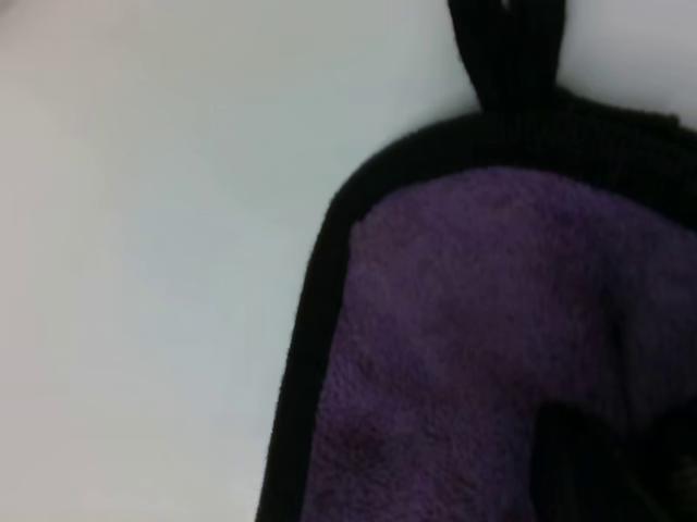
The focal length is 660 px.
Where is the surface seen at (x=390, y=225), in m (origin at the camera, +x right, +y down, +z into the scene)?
(0.010, -0.009, 0.140)

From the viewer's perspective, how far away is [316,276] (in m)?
0.15

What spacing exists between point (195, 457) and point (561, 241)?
0.10 m

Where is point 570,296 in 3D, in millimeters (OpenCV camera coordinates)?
(44, 6, 129)

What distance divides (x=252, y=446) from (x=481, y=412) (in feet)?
0.19

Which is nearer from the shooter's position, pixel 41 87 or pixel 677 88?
pixel 677 88

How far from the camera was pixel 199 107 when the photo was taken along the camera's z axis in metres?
0.15

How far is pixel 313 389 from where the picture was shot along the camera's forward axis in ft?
0.48

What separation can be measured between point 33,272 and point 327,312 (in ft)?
0.26

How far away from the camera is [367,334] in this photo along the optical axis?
14.1cm

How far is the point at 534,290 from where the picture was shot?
5.12 inches

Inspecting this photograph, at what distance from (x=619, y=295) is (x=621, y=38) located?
49 millimetres

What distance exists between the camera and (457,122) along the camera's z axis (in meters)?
0.13

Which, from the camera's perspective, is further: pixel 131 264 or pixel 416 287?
pixel 131 264

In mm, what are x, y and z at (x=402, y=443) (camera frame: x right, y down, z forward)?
(12, 37, 139)

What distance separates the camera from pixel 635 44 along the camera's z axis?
12.7 centimetres

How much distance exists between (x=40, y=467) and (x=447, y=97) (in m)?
0.14

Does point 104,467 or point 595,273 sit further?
point 104,467

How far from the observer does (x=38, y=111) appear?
0.528 ft

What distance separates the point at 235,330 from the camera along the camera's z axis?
0.506 ft

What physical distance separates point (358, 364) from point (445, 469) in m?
0.03
